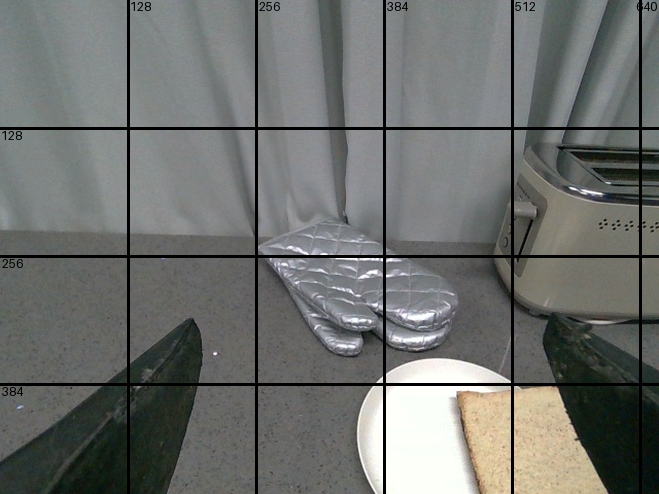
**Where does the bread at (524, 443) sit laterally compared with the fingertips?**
Roughly 16.5cm right.

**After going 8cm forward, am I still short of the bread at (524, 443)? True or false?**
true

